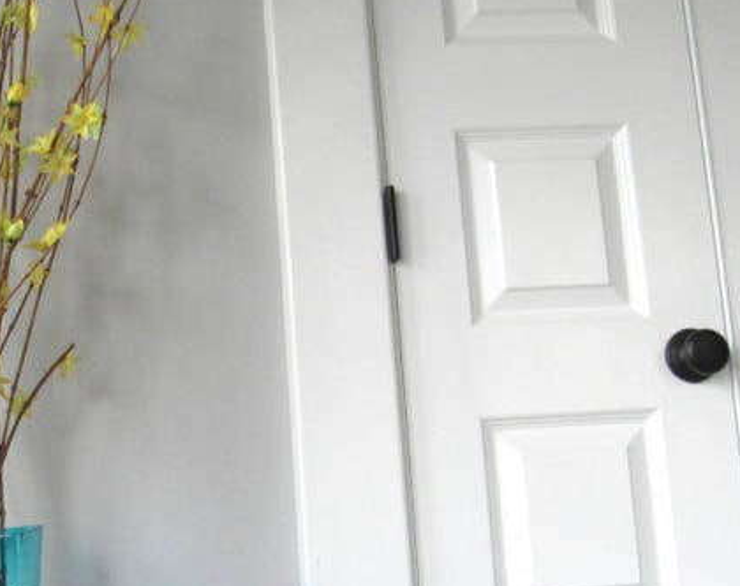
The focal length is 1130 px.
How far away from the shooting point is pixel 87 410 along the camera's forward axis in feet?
4.41

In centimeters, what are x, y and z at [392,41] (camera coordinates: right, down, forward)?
(3, -32, 146)

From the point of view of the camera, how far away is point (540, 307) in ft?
4.71

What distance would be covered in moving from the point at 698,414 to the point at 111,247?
762mm

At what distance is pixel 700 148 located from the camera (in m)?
1.49

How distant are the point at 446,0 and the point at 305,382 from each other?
21.3 inches

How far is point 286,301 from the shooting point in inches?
54.1

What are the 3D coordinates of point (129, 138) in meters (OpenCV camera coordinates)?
(-0.30, -0.19, 1.41)

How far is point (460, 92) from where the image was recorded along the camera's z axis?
1464 millimetres

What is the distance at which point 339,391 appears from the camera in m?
1.35

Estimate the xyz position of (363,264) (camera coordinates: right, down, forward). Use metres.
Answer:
(-0.01, -0.03, 1.38)

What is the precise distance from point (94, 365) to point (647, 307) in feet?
2.28

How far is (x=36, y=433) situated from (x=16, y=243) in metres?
0.24

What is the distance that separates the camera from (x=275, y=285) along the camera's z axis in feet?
4.58

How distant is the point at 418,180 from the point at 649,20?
0.39 metres

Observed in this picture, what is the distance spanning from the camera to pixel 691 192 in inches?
58.1

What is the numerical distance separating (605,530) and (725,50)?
66 cm

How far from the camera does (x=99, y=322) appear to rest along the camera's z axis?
1365 millimetres
